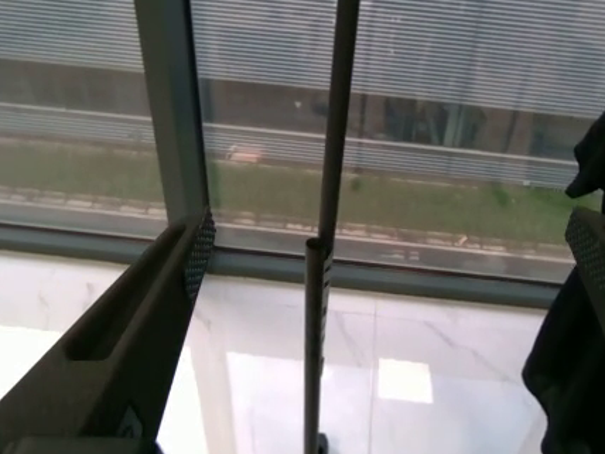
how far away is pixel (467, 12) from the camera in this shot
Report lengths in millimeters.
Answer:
1061 millimeters
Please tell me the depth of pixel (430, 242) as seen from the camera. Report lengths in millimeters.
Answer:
1505 millimeters
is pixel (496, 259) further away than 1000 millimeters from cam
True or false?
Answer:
true
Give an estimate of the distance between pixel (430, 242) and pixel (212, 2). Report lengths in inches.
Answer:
37.3 inches
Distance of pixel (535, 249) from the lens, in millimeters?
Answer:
1500 millimeters
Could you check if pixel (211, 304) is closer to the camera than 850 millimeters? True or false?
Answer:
false
